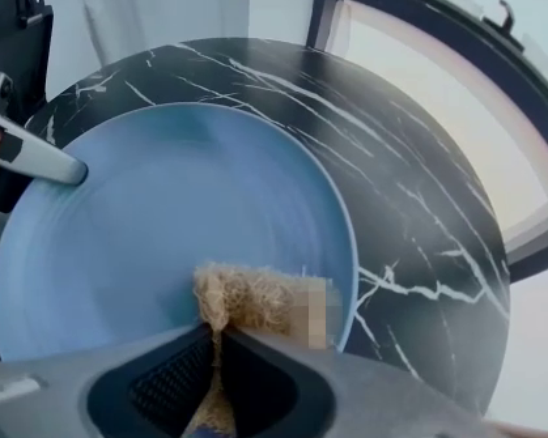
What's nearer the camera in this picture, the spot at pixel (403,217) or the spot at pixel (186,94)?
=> the spot at pixel (403,217)
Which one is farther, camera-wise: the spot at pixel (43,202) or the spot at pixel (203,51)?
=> the spot at pixel (203,51)
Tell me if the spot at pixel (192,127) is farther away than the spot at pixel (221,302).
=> yes
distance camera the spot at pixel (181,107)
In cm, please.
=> about 14.1 cm
